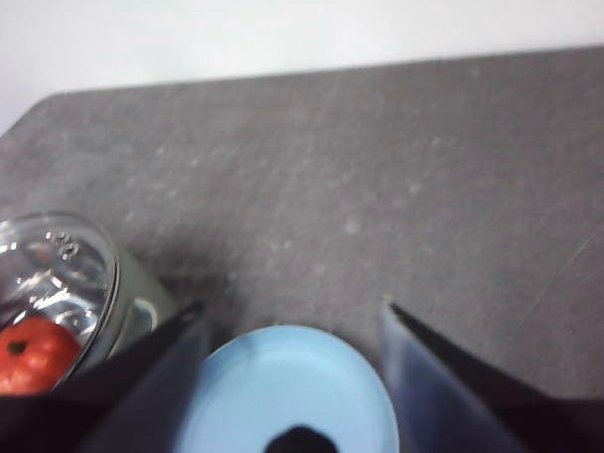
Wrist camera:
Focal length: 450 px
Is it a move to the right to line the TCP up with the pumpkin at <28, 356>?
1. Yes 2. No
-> 2
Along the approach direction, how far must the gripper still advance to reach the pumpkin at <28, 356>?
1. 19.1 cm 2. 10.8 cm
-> 1
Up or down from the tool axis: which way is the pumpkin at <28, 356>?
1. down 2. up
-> 1
